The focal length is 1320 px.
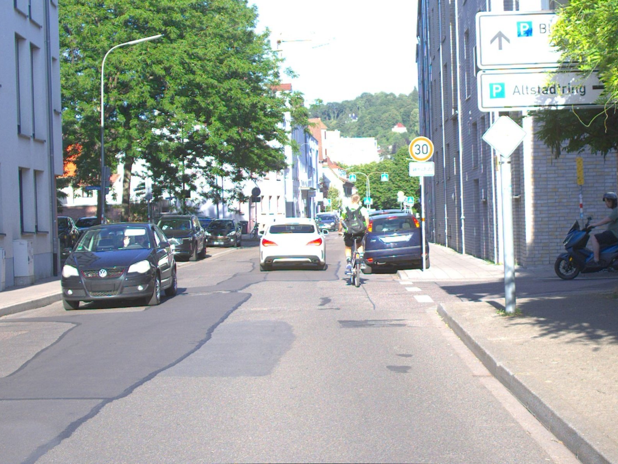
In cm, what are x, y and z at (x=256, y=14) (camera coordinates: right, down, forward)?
(-237, -982, 6005)

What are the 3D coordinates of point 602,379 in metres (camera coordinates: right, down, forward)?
(2.43, 1.22, 10.97)

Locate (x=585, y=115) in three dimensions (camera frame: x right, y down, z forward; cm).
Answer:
(382, -159, 1826)

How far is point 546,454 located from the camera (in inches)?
341

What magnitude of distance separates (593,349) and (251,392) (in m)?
3.54

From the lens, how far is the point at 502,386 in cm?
1211

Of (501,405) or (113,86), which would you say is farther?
(113,86)

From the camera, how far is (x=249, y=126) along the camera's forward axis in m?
57.2

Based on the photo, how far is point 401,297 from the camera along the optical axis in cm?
2303

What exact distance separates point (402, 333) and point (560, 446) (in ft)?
26.2

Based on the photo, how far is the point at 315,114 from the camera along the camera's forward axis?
6408 centimetres

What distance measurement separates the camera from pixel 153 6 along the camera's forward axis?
185 feet

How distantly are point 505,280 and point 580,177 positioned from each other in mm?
4397

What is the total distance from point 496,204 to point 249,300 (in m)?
14.4

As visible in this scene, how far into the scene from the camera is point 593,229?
1031 inches

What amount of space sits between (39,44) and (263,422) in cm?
2380

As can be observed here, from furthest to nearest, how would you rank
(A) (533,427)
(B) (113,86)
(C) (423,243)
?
(B) (113,86) → (C) (423,243) → (A) (533,427)

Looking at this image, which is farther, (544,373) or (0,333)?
(0,333)

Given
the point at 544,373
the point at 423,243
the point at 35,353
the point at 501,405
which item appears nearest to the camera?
the point at 501,405

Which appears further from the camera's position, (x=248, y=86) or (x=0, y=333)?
(x=248, y=86)

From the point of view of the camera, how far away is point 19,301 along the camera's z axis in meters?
25.2

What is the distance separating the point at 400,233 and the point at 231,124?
83.7 feet

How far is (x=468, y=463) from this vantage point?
835cm
